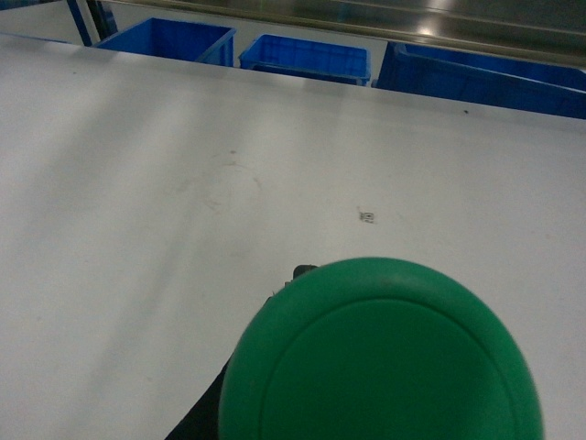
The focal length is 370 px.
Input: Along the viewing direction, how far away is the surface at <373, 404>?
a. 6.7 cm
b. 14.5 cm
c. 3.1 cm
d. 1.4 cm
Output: a. 6.7 cm
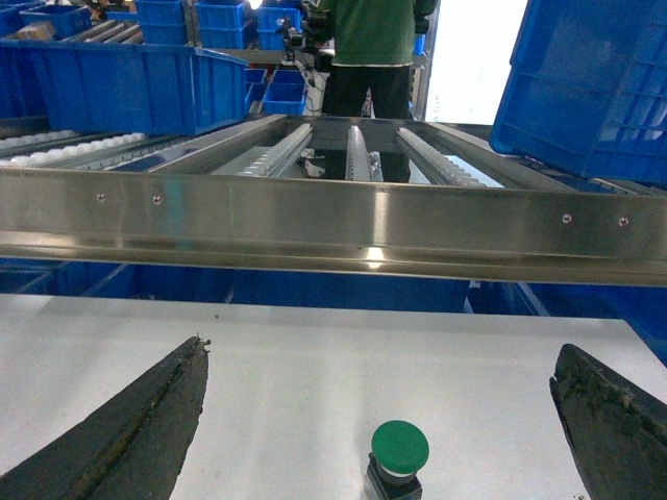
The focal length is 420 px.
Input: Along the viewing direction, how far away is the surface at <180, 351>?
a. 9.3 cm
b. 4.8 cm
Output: a. 9.3 cm
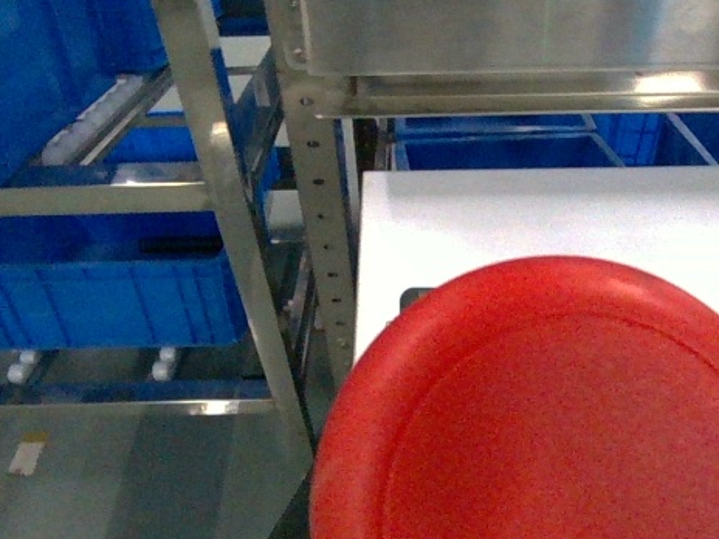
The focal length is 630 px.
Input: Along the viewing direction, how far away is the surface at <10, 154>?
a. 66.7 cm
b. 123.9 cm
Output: a. 66.7 cm
